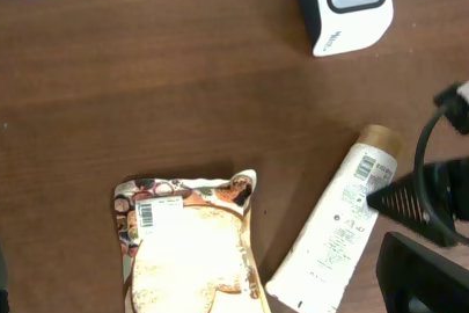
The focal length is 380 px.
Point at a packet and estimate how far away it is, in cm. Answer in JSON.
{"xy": [191, 279], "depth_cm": 37.4}
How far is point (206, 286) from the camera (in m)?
0.373
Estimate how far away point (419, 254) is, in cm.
8.2
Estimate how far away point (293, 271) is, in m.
0.370
